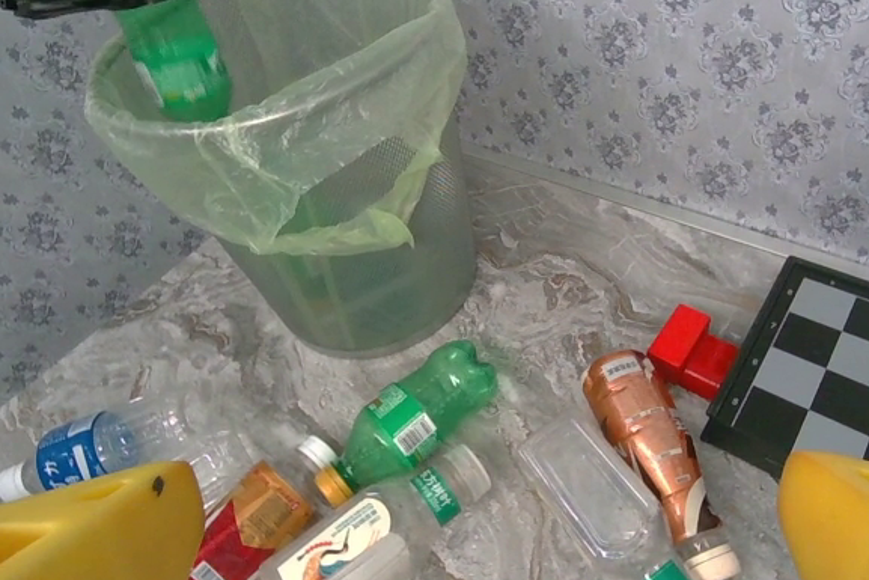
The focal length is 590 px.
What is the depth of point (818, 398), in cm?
42.4
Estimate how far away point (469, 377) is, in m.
0.475
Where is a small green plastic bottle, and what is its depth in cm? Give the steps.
Position in the image: (169, 51)
Edge pixels: (142, 76), (217, 47)
Size in the image = sqrt((217 - 142)^2 + (76 - 47)^2) = 80 px
Actual size ≈ 5.5 cm
Distance from the camera = focal length * actual size / size in the image = 590 * 5.5 / 80 = 40.6 cm
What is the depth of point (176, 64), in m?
0.412
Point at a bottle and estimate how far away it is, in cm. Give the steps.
Position in the image: (411, 413)
Edge pixels: (343, 481), (478, 358)
Size in the image = sqrt((478 - 343)^2 + (481 - 358)^2) = 183 px
Actual size ≈ 14.0 cm
Distance from the camera = focal length * actual size / size in the image = 590 * 14.0 / 183 = 45.1 cm
